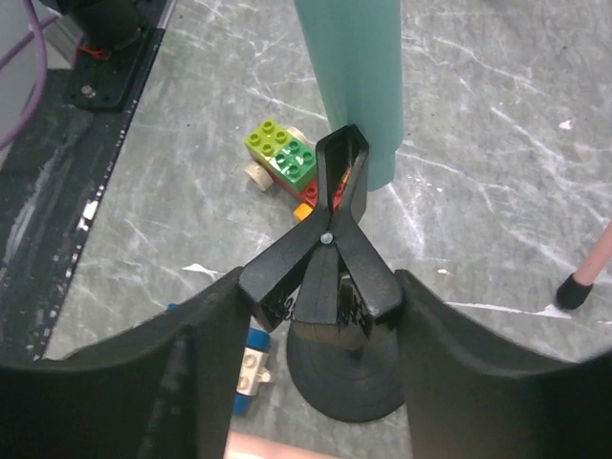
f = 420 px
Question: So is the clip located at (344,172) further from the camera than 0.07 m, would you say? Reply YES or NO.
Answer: YES.

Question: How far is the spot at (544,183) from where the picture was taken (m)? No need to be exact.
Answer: 0.35 m.

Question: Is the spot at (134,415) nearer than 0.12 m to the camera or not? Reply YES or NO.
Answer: YES.

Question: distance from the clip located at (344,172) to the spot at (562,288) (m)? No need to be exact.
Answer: 0.25 m.

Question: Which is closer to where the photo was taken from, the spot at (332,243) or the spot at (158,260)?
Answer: The spot at (332,243).

